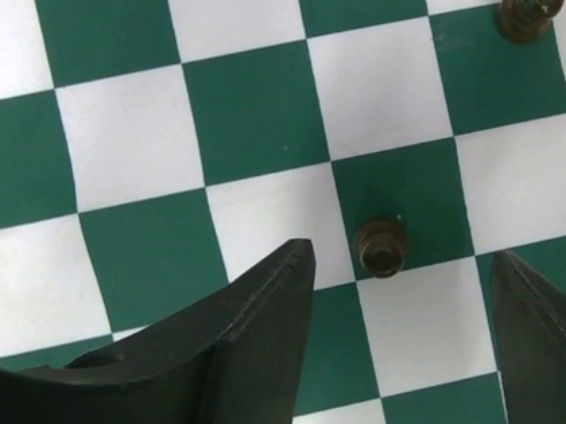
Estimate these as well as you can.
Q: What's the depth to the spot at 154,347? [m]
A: Maybe 0.09 m.
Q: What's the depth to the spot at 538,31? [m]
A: Maybe 0.15 m.
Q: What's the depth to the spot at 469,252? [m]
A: Maybe 0.17 m.
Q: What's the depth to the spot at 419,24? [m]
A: Maybe 0.17 m.
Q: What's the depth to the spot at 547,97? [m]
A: Maybe 0.16 m.
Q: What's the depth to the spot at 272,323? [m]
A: Maybe 0.11 m.
